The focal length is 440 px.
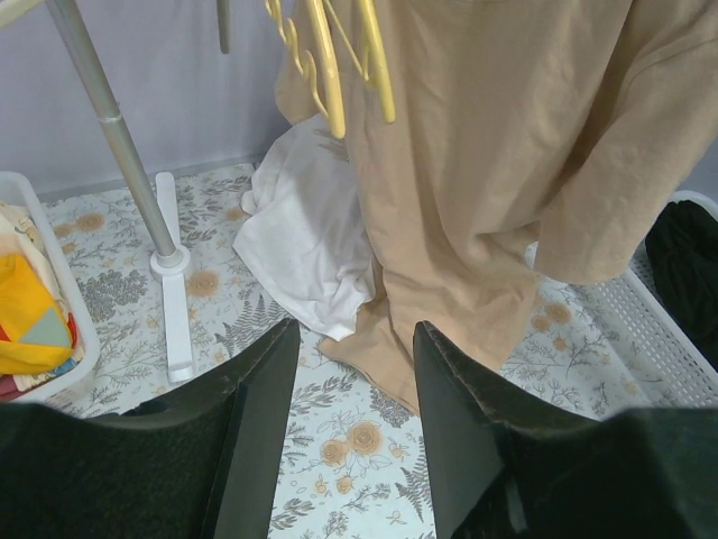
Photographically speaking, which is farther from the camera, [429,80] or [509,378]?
[509,378]

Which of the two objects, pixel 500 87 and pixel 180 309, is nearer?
pixel 500 87

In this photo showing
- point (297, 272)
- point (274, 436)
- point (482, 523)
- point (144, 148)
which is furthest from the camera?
point (144, 148)

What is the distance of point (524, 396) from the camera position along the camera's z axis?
3.36 inches

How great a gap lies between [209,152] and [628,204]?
2.207 ft

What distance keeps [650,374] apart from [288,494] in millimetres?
528

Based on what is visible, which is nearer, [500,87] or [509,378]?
[500,87]

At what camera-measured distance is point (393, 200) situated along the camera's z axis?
1.708ft

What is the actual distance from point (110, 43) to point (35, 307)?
365mm

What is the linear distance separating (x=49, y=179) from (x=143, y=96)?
0.21 metres

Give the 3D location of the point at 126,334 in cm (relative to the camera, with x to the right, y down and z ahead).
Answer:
(-31.4, 7.7, 57.6)

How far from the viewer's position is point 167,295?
59.4cm

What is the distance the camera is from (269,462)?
0.11 meters

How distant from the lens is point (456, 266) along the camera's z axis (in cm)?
57.7

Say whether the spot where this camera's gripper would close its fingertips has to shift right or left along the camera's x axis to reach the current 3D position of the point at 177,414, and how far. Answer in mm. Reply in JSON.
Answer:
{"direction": "left", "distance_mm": 26}

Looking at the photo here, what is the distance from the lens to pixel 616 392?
60.3 cm

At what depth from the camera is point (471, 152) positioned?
430mm

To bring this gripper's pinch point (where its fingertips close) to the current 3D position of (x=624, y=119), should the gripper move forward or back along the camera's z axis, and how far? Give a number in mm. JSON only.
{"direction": "forward", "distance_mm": 175}

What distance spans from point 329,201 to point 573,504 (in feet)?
2.13

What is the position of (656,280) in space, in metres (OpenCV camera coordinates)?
(0.466, 0.007, 0.682)

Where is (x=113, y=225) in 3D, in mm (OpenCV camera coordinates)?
(-390, -80, 680)

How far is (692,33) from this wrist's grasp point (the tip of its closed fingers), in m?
0.30

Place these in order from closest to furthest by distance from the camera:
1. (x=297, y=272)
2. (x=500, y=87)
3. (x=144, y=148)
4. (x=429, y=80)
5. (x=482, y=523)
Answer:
(x=482, y=523) < (x=500, y=87) < (x=429, y=80) < (x=297, y=272) < (x=144, y=148)

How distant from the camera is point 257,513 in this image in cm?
9.6

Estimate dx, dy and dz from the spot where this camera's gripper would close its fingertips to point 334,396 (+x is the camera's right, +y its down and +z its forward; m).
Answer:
(-0.031, 0.136, 0.408)

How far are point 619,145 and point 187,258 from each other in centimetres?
54.0

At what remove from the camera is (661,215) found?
695 millimetres
